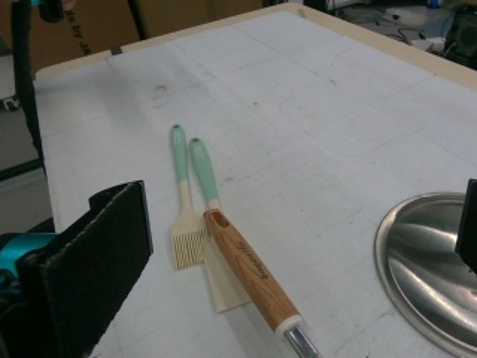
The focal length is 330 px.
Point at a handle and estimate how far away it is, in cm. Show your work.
Pixel: (269, 297)
Edge pixels: (238, 276), (260, 261)
Span in pixels = √((260 − 238)² + (276 − 261)²) = 27 px
Physical span ≈ 1.8 cm
Depth = focal length × physical span / span in pixels = 330 × 1.8 / 27 = 22.0 cm
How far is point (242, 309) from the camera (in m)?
0.231
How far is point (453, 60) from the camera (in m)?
1.549
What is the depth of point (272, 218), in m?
0.290
